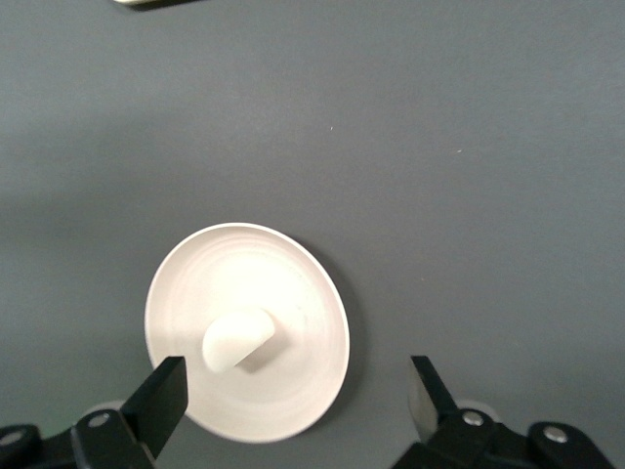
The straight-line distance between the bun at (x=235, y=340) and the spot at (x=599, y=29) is 365 millimeters.
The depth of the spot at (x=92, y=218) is 397 millimeters.
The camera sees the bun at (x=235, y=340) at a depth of 308 millimeters.
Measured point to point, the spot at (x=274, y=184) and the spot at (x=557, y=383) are 287 millimeters apart.
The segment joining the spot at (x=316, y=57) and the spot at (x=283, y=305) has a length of 220 millimeters.
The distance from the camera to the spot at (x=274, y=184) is 346 millimeters.
